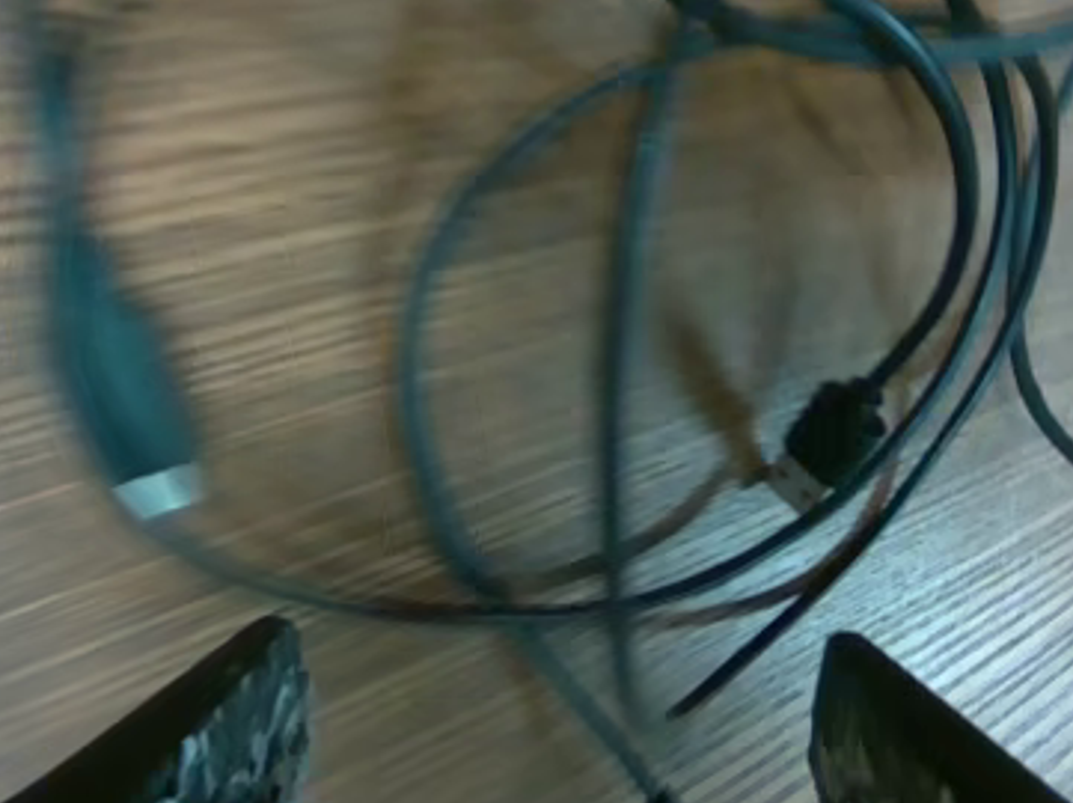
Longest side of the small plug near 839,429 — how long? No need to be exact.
3 cm
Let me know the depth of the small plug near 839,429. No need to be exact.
21 cm
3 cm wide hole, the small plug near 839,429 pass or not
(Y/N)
Y
